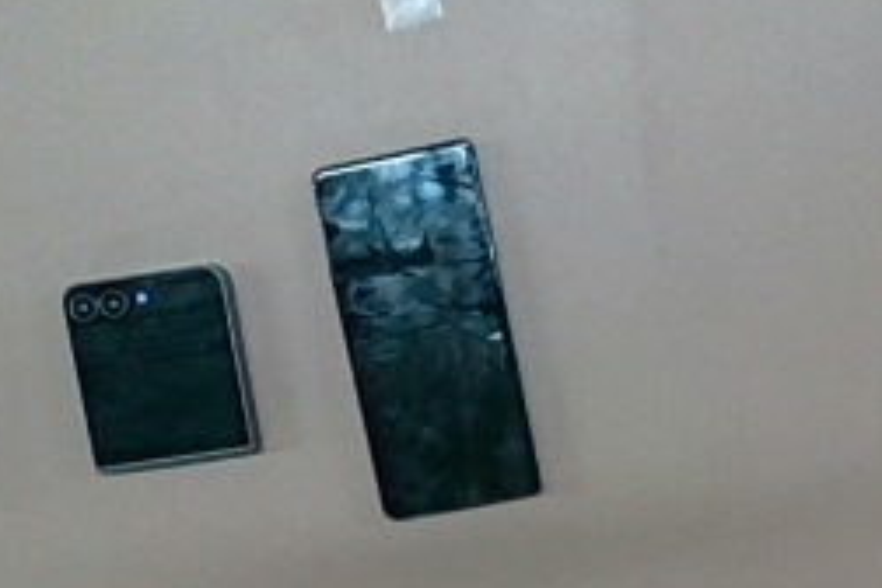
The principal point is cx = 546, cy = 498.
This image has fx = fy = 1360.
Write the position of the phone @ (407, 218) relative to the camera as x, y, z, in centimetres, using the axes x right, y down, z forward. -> (-6.0, -12.0, 58.3)
